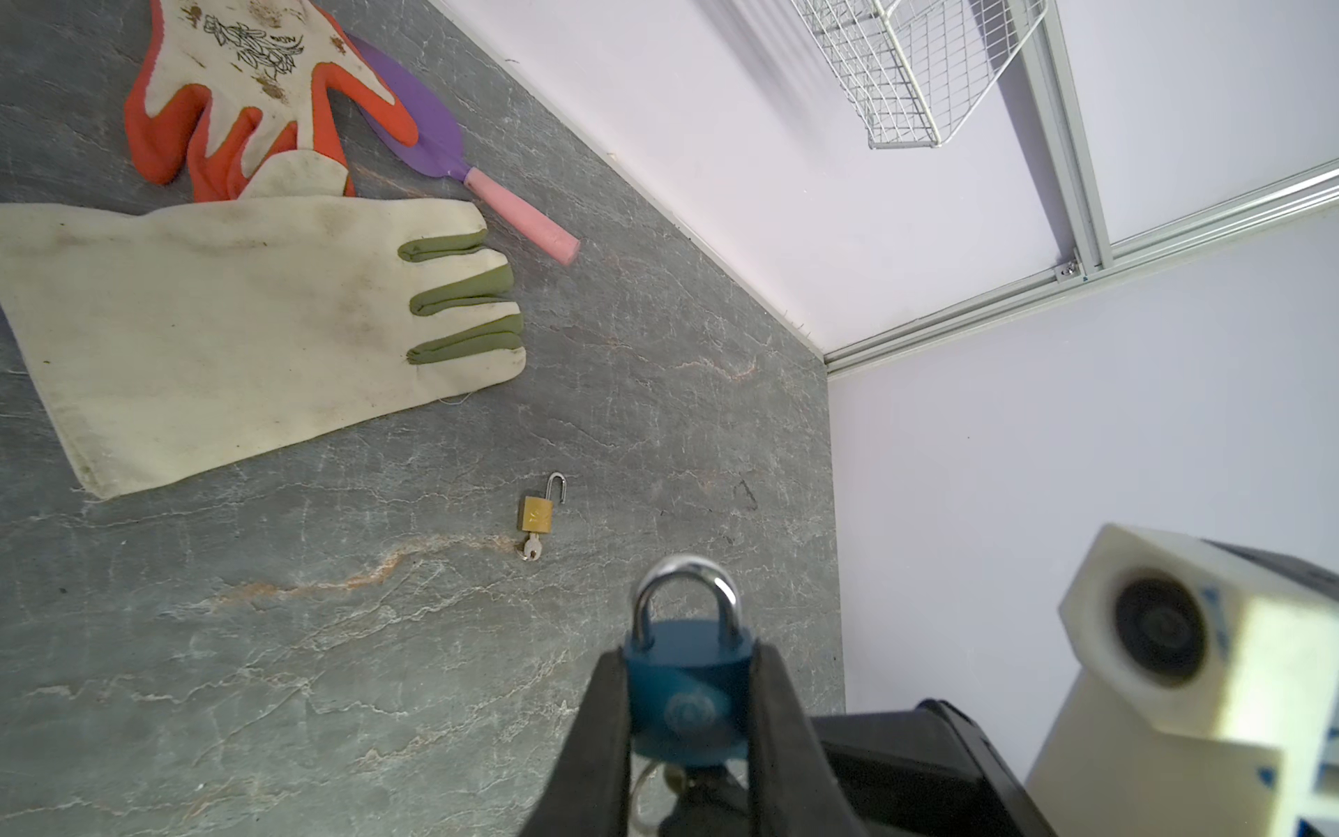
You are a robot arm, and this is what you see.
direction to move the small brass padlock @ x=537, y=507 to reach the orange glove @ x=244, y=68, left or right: left
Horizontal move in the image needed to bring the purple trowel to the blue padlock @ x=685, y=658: right.
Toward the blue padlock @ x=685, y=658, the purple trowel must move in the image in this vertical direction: down.
